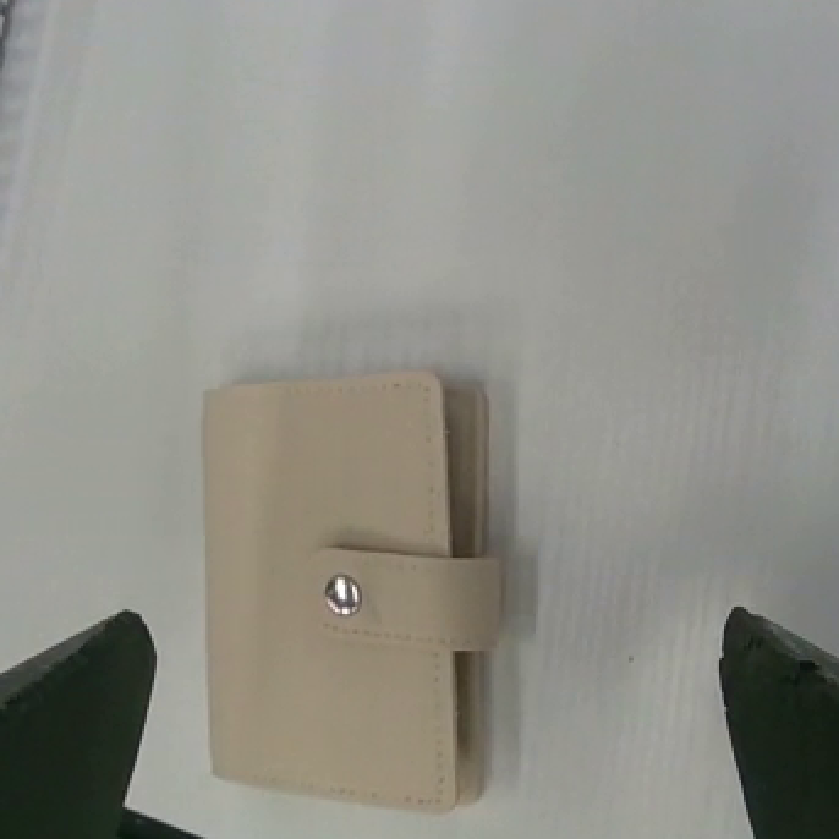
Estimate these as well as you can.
Relative to the gripper, how far over to the left or right is the card holder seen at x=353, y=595? Tell me briefly.
It comes to 2.1 centimeters left.
gripper pushed 10 centimeters where it points... still short of the card holder? Return a boolean.
false
